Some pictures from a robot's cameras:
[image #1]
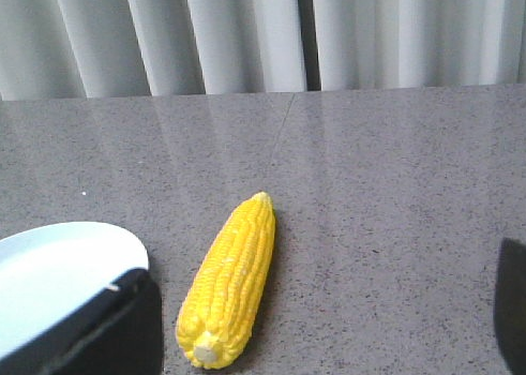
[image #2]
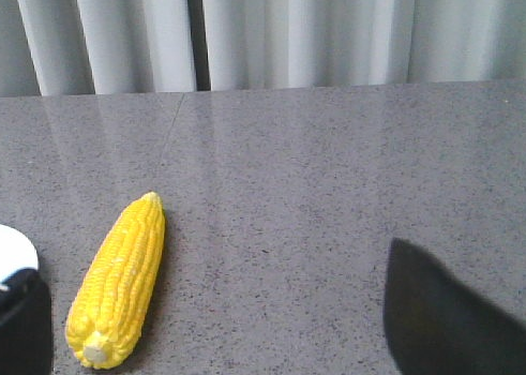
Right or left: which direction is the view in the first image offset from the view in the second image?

left

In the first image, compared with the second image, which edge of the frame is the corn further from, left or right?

left

